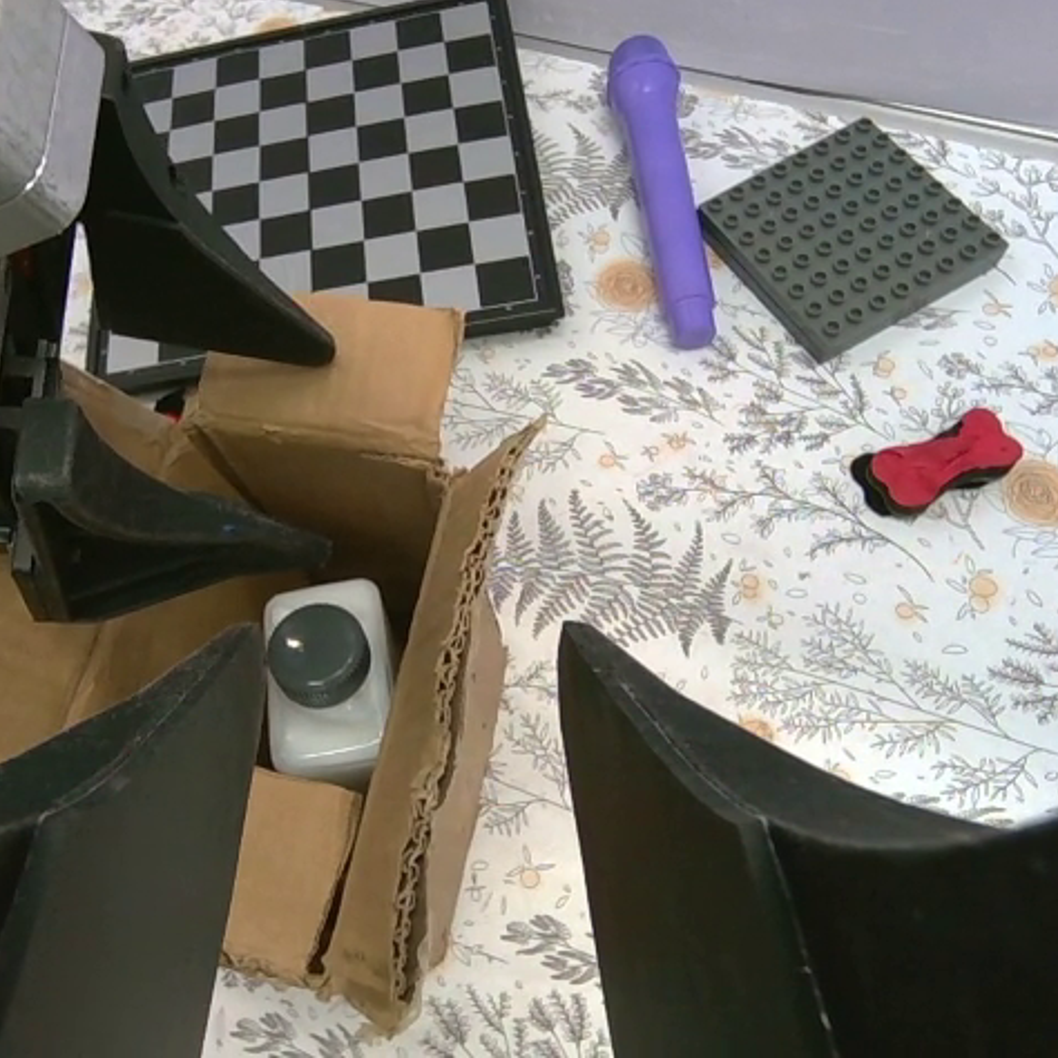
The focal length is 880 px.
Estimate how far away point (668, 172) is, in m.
0.55
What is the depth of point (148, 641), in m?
0.31
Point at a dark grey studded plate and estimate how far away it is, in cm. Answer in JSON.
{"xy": [847, 237], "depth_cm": 52.6}
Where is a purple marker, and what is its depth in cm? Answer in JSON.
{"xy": [643, 81], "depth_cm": 57.4}
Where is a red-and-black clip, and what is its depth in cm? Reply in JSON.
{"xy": [900, 478], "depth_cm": 46.5}
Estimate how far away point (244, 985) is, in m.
0.44
